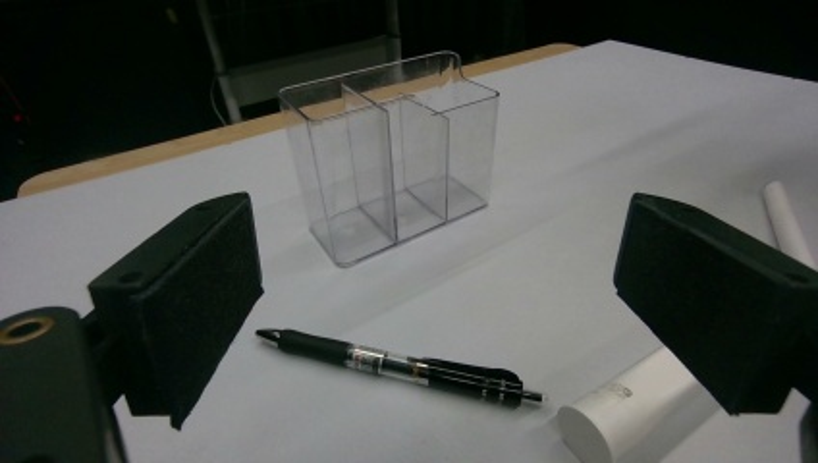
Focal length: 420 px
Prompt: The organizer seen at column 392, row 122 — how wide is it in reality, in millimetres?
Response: approx. 131 millimetres

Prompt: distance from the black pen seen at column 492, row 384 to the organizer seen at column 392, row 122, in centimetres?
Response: approx. 14.8 centimetres

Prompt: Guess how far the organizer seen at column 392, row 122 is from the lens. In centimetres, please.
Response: approx. 23.7 centimetres

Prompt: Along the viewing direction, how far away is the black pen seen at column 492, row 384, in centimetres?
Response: approx. 19.6 centimetres

